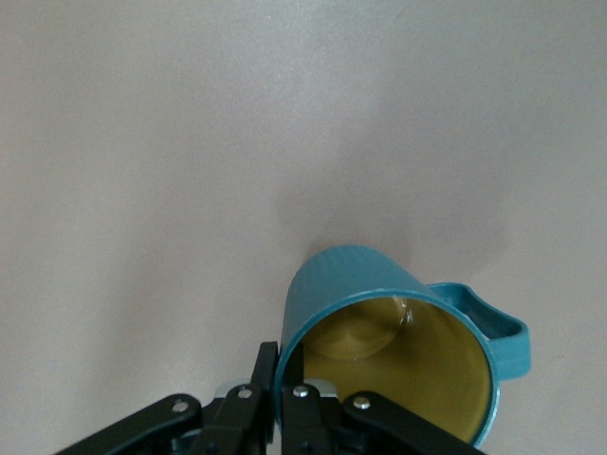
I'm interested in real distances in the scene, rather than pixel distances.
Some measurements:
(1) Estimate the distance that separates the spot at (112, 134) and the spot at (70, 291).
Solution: About 10.6 cm.
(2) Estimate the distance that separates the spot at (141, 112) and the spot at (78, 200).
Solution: About 6.9 cm.
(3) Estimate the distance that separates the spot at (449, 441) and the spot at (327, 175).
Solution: About 16.3 cm.
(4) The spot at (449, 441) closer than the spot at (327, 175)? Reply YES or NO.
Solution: YES.
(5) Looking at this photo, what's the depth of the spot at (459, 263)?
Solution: About 23.5 cm.
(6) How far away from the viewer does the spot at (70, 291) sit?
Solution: About 23.8 cm.
